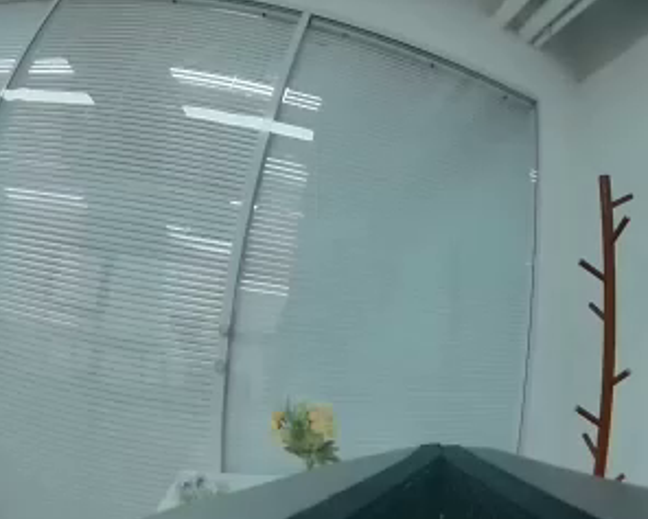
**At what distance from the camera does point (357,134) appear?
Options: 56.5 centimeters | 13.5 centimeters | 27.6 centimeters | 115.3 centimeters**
115.3 centimeters

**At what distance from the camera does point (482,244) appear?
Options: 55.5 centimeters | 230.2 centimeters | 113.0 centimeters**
113.0 centimeters

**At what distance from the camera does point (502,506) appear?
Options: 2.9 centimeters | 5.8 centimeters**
5.8 centimeters

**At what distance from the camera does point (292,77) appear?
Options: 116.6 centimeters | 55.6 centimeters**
116.6 centimeters

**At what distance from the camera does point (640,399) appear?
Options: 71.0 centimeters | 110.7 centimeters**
71.0 centimeters

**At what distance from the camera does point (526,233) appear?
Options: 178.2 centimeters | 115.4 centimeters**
115.4 centimeters

